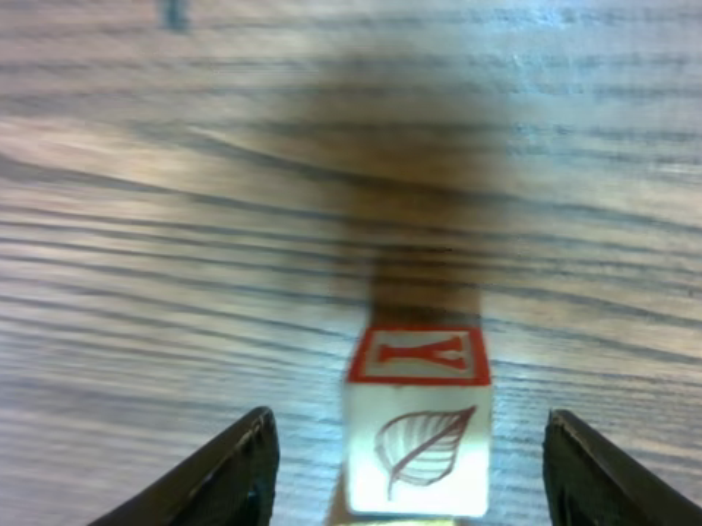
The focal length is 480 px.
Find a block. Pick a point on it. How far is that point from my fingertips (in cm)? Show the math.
Where the fingertips would meet: at (407, 434), depth ≈ 9.5 cm
Block: at (417, 386), depth ≈ 9.1 cm
Ahead = object depth - fingertip depth = 9.1 - 9.5 = -0.4 cm
Right of the fingertips ≈ 0.2 cm
Down from the fingertips ≈ -1.1 cm
Distance = √(ahead² + right² + down²) = √((-0.4)² + 0.2² + (-1.1)²) = 1.2 cm
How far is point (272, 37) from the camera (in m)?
0.10
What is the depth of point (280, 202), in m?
0.12
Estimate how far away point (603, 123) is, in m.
0.10
